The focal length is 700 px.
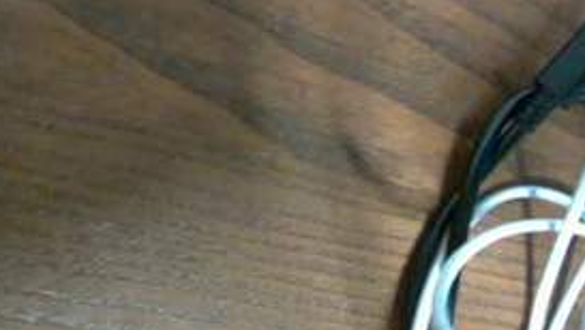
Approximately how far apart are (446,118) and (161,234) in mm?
72

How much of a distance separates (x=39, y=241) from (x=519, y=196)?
112mm

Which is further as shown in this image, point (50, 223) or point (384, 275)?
point (384, 275)

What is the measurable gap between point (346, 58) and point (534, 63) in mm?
55

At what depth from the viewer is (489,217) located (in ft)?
0.56

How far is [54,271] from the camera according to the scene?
5.01 inches

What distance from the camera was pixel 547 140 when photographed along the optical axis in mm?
178

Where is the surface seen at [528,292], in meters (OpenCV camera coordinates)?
(0.062, 0.033, 0.177)

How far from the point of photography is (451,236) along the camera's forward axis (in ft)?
0.53

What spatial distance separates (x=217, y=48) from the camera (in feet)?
0.46

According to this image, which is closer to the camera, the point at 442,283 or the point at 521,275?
the point at 442,283

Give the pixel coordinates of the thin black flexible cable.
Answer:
(568, 65)

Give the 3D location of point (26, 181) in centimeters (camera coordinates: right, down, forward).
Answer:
(-4.6, 0.3, 12.5)

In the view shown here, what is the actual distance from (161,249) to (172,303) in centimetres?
1.1

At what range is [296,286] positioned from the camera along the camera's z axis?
148 mm

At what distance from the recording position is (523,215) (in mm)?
175

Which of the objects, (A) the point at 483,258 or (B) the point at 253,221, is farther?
(A) the point at 483,258

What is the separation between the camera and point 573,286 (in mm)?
183
